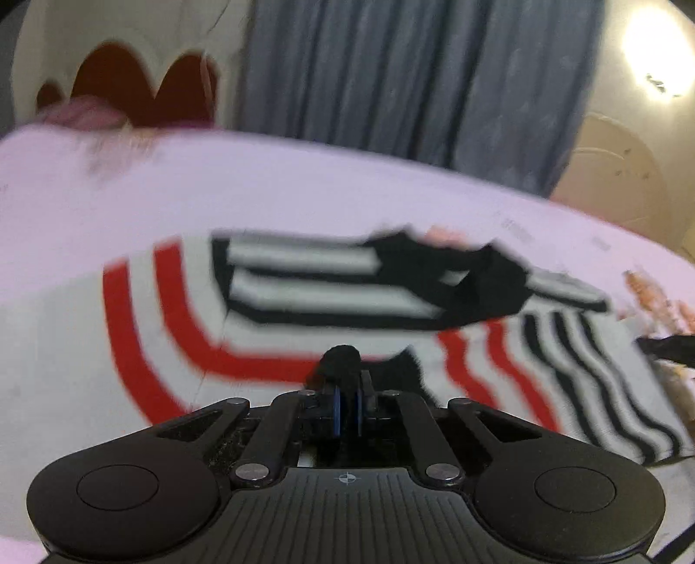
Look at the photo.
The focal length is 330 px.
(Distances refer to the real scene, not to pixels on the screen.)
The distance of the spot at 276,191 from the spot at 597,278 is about 40.0 cm.
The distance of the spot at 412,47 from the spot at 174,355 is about 148.6 cm.
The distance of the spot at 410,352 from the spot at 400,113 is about 140.1 cm.
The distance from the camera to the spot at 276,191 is 30.2 cm.
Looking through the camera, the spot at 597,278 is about 32.7 cm away.
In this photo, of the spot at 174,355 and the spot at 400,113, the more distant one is the spot at 400,113.
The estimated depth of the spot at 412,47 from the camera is 106.4 cm.
